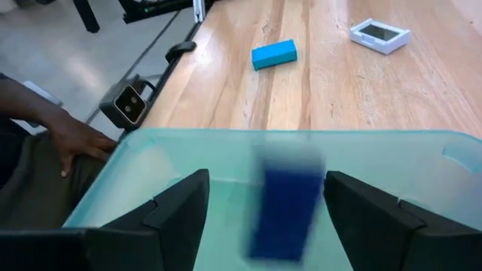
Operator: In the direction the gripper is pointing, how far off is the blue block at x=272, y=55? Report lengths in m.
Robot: 0.258 m
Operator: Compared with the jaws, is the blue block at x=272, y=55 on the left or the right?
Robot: right
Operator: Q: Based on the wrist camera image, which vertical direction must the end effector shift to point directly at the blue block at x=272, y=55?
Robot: up
